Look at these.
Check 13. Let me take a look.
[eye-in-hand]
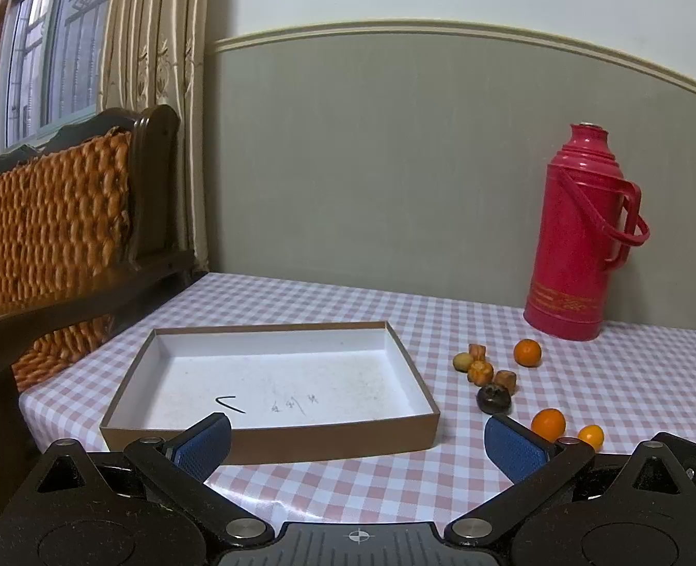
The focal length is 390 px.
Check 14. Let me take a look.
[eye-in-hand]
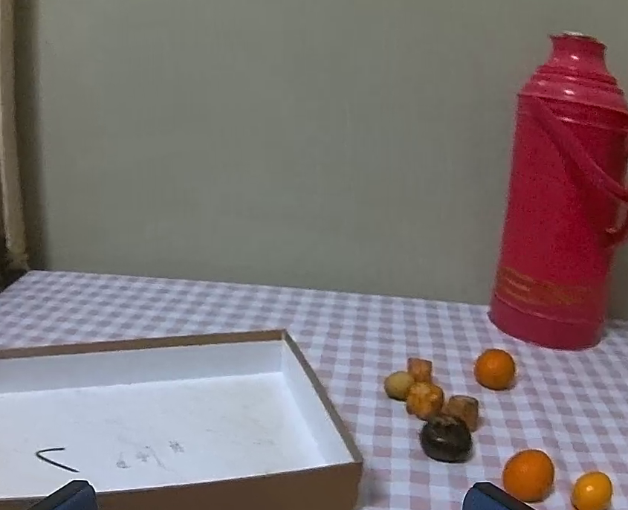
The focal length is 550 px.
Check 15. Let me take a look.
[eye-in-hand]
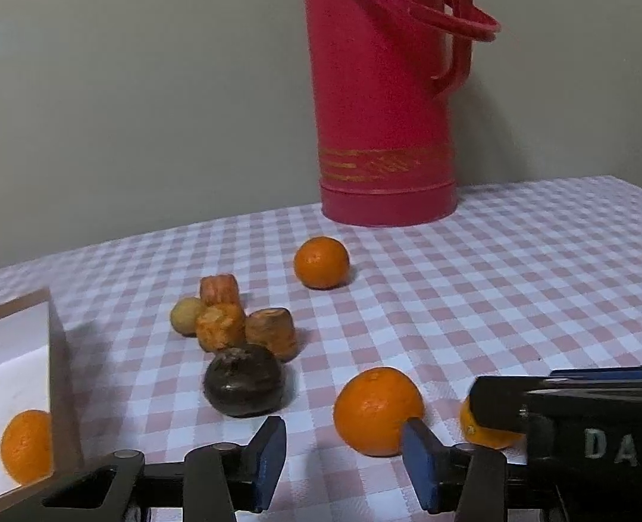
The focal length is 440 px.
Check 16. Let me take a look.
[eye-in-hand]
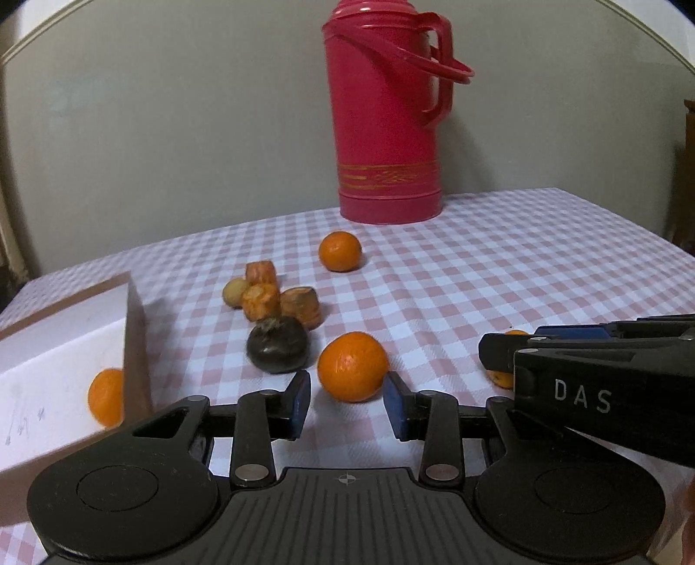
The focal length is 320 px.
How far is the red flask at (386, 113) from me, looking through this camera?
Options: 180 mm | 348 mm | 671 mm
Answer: 348 mm
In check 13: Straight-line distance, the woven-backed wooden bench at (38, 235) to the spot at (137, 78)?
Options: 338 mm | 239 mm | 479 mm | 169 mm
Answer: 479 mm
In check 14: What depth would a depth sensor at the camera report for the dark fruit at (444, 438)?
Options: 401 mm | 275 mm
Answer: 401 mm
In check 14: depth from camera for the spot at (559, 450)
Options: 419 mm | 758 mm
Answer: 419 mm
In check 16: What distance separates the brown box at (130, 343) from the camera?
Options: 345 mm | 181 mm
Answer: 181 mm
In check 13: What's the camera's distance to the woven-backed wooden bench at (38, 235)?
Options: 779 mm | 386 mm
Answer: 779 mm
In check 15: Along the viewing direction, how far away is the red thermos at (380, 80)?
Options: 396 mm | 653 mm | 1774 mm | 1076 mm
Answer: 396 mm
